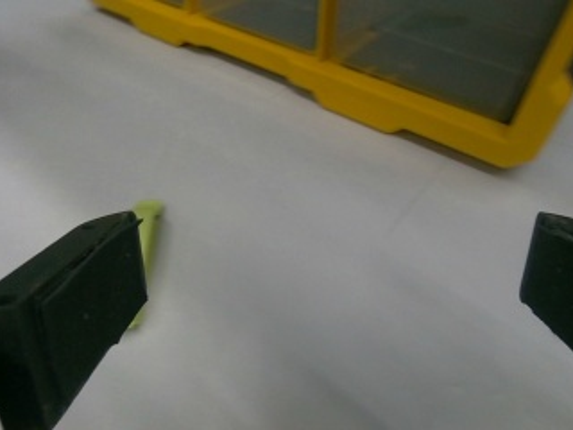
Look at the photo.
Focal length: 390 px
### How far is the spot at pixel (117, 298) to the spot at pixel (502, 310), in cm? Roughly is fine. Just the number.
14

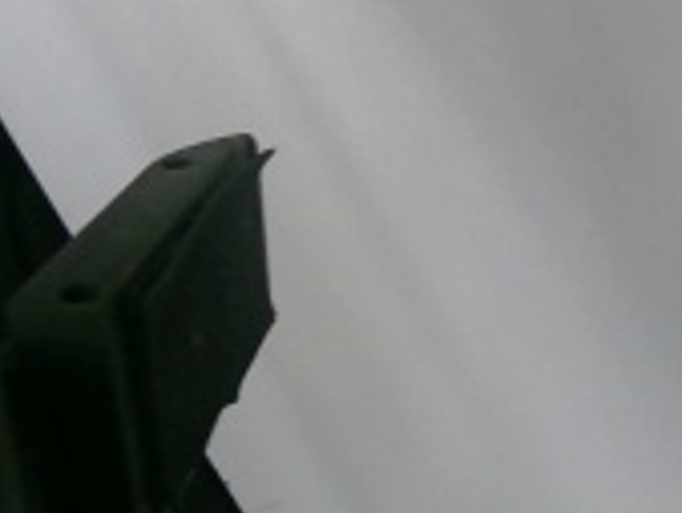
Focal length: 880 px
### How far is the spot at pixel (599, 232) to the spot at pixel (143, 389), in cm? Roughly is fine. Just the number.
24

